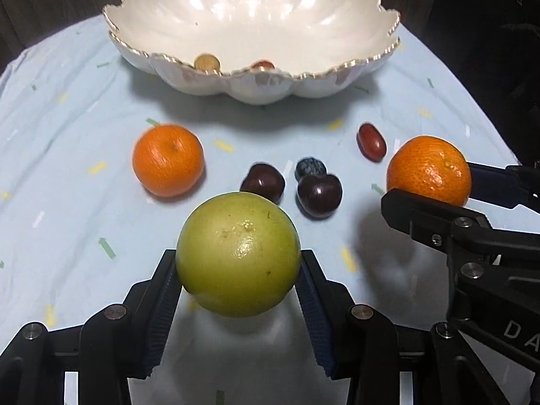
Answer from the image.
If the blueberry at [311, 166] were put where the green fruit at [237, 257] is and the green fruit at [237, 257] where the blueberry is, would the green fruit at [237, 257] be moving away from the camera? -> yes
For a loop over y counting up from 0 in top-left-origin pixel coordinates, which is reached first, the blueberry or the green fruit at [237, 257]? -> the blueberry
